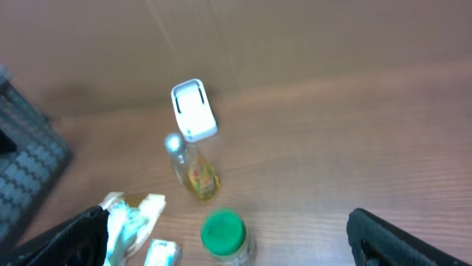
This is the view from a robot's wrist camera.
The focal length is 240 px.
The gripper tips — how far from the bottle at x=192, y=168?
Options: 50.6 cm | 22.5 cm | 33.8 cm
33.8 cm
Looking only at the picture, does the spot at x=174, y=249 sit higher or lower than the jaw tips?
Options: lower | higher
lower
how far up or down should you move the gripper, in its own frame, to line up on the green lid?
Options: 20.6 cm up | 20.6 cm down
20.6 cm down
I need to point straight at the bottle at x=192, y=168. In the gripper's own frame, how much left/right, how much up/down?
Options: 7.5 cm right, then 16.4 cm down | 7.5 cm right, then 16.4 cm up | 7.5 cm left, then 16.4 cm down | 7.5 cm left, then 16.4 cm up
7.5 cm left, then 16.4 cm down
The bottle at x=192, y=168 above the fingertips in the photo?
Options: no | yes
yes
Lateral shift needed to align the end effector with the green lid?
1.6 cm left.
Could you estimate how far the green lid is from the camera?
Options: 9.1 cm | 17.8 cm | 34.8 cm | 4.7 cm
34.8 cm
